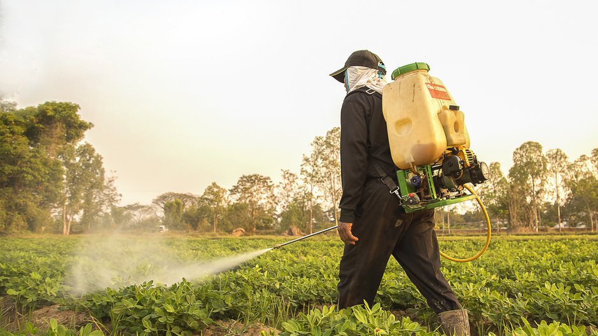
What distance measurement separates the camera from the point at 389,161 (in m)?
2.63

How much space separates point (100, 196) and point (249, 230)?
2663 cm

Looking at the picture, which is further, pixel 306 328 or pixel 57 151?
pixel 57 151

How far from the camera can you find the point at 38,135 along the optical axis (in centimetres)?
1967

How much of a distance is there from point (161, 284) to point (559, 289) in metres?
3.39

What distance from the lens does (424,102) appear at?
2.33 metres

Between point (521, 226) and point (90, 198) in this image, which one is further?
point (521, 226)

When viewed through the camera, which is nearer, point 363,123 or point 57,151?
point 363,123

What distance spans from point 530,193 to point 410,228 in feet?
154

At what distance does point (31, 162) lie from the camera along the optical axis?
63.0ft

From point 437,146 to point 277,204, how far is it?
1396 inches

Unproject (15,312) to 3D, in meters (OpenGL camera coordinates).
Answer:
(-2.81, -1.44, -3.73)

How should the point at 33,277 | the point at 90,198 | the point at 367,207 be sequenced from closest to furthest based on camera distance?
the point at 367,207 → the point at 33,277 → the point at 90,198

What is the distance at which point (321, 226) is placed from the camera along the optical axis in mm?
37375

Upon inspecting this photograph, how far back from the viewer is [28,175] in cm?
1905

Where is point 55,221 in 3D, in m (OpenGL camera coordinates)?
(-13.55, -2.95, -20.86)

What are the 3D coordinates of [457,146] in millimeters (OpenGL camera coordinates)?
(1034, 139, -2457)

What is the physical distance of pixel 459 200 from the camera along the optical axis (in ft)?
7.80

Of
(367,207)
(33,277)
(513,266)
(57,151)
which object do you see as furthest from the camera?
(57,151)

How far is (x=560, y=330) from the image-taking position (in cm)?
184

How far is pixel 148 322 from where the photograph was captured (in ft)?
8.26

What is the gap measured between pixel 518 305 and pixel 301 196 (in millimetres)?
33584

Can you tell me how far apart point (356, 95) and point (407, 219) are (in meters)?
0.96
